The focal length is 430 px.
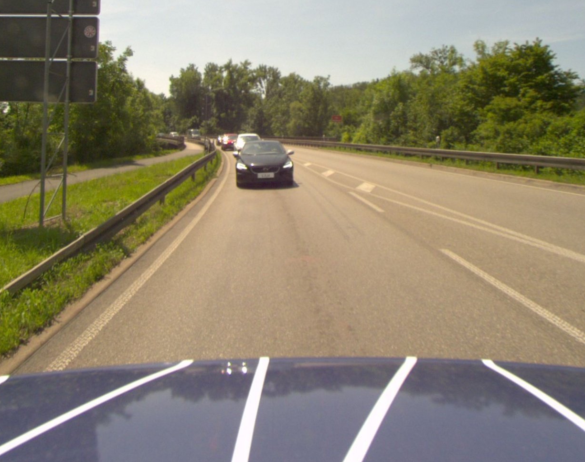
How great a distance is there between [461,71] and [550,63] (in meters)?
4.79

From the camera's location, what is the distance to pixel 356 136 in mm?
41378

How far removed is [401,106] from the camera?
29.4m

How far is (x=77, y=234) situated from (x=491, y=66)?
23.9m

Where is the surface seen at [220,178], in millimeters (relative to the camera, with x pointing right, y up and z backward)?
(-2871, 2131, -16996)

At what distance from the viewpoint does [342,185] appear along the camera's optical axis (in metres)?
14.0

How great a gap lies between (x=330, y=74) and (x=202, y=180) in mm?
54345

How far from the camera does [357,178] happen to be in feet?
52.8

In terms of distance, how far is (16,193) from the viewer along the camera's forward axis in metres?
13.8

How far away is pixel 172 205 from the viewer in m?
9.49

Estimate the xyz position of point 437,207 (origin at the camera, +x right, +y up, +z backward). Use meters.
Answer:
(3.17, 0.58, -9.96)

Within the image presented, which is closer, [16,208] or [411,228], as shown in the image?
[411,228]

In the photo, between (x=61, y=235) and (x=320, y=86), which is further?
(x=320, y=86)

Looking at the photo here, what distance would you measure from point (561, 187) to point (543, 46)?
1528 cm

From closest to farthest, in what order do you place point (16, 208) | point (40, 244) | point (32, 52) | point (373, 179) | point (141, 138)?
point (40, 244)
point (32, 52)
point (16, 208)
point (373, 179)
point (141, 138)

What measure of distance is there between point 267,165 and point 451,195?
16.9 feet

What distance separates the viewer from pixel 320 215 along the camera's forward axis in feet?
30.1

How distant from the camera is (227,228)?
8058mm

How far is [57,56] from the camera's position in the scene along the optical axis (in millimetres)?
6902

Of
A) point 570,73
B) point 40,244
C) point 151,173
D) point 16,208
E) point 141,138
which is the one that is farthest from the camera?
point 141,138

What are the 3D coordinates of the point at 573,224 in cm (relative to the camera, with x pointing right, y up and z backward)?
(492, 20, -815)

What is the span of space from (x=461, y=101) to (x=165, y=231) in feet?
79.5

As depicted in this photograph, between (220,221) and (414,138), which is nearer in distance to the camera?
(220,221)
